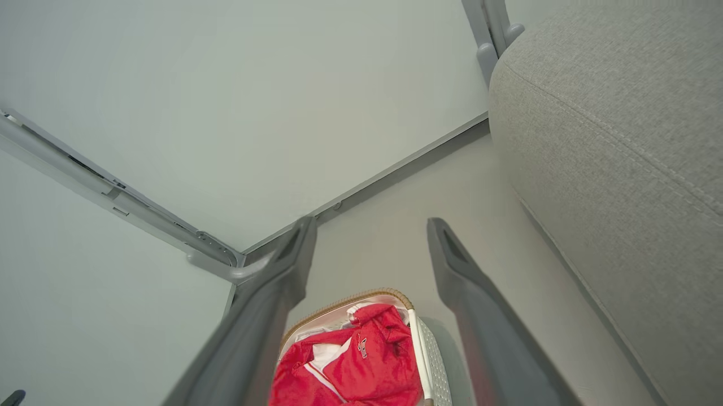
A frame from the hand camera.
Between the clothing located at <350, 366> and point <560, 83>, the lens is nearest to point <560, 83>.
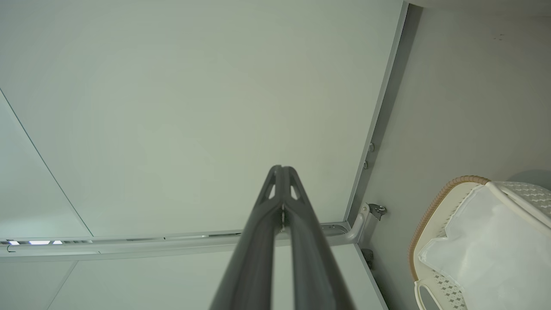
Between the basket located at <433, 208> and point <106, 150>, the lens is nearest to the basket located at <433, 208>.
